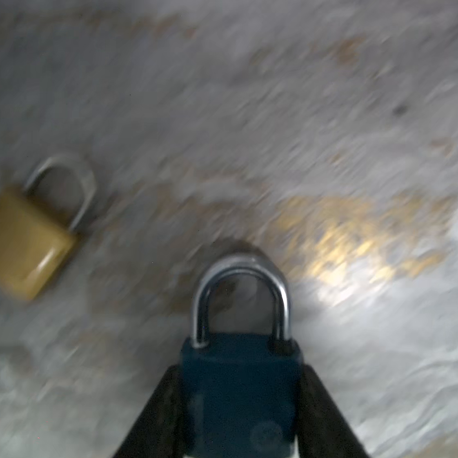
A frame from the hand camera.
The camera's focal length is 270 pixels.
Query: Would shifting the blue padlock seen at [239, 407] a little to the right in the picture bring it closer to the brass padlock seen at [22, 242] there?
Result: No.
Query: If a divider is placed between the blue padlock seen at [239, 407] and the brass padlock seen at [22, 242], on which side of it in the image does the blue padlock seen at [239, 407] end up, right or left?
Result: Right.
Query: Turn the image upside down: which of the brass padlock seen at [22, 242] or the blue padlock seen at [239, 407] would now appear higher?
Result: The blue padlock.
